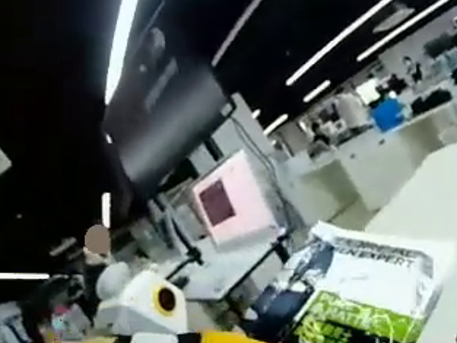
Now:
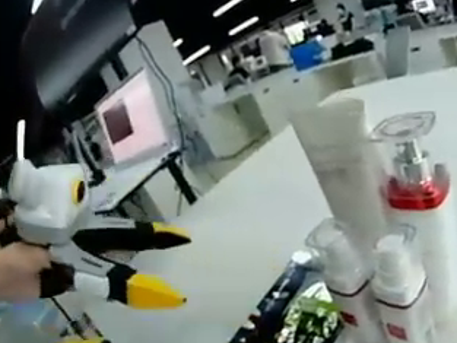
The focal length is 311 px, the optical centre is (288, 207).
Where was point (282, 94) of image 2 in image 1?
[369, 157]
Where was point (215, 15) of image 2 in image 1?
[288, 83]
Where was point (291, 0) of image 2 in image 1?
[358, 59]
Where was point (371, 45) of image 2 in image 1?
[449, 96]
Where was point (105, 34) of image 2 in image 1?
[195, 115]
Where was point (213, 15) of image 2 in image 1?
[287, 83]
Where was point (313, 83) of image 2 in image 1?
[399, 144]
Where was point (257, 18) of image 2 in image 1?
[329, 81]
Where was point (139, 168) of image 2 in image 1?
[245, 252]
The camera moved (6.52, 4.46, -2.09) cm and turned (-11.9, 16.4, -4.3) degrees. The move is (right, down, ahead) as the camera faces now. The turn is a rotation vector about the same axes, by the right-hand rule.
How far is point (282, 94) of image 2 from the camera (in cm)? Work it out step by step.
In image 1: (369, 157)
Lens distortion: too large to triangulate
Estimated depth ≈ 290.0 cm
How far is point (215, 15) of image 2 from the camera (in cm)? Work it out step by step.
In image 1: (288, 83)
Lens distortion: too large to triangulate
Estimated depth ≈ 464.8 cm
